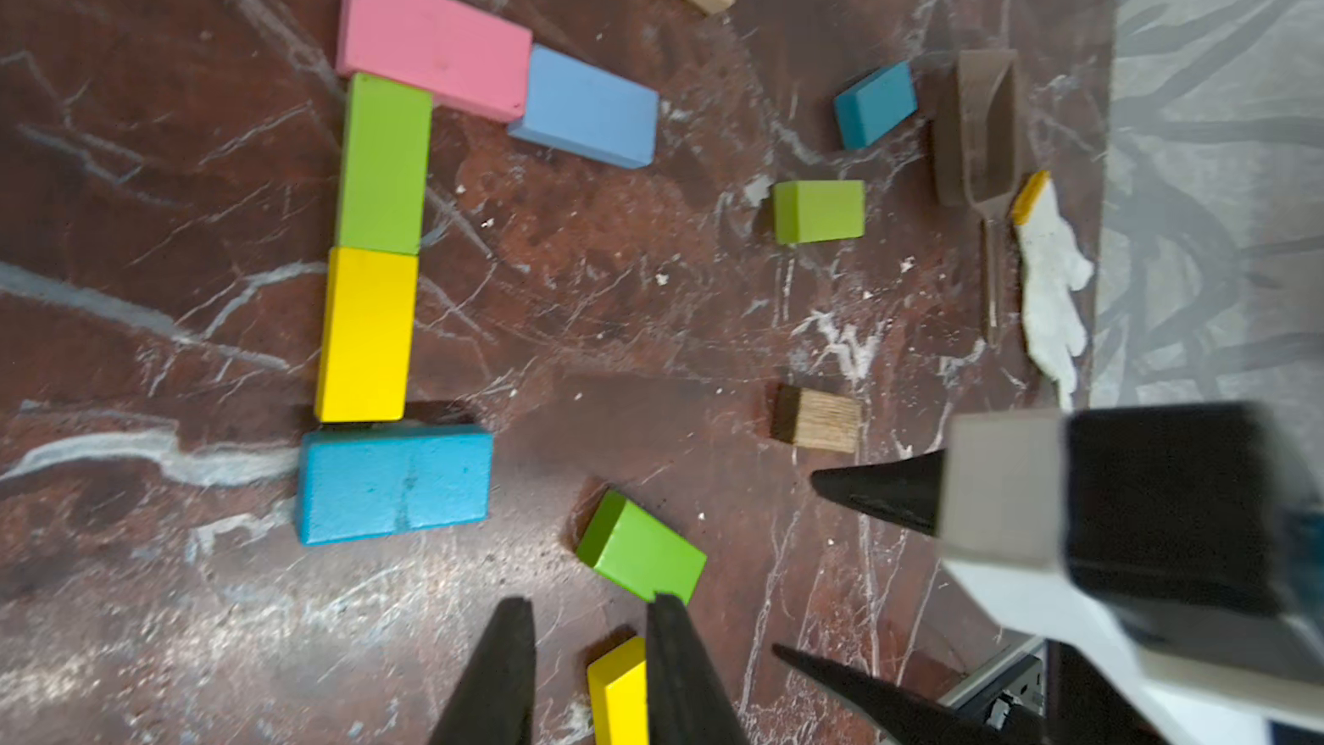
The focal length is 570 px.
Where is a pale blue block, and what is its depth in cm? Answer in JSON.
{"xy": [592, 113], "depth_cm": 22.0}
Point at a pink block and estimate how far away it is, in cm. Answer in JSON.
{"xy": [417, 39], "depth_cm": 18.1}
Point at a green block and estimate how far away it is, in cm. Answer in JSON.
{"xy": [631, 547], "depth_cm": 24.0}
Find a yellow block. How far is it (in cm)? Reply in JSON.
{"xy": [371, 279], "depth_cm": 17.8}
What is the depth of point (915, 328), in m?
0.397
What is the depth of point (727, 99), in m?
0.282
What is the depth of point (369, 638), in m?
0.195
